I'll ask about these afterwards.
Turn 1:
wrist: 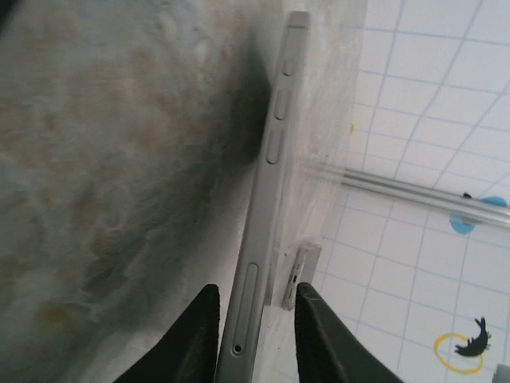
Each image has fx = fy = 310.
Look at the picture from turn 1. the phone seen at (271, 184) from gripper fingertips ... 36 millimeters.
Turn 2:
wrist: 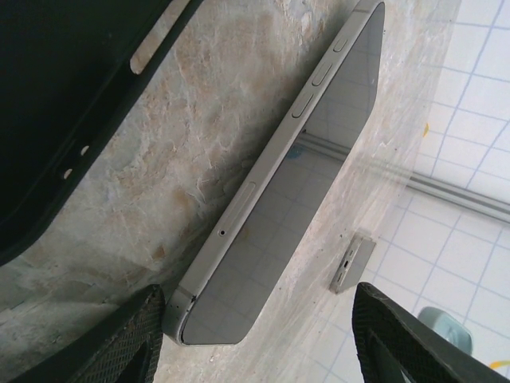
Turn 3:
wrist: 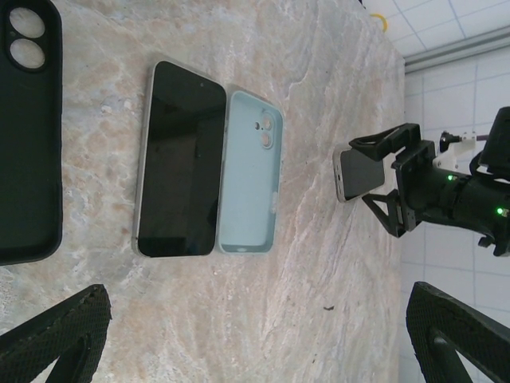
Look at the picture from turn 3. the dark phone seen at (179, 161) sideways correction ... 59 millimeters left.
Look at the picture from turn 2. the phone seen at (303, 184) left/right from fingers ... 18 millimeters right.
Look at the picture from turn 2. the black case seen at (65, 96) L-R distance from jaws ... 33 millimeters left.
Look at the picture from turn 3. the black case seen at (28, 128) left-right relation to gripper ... Left.
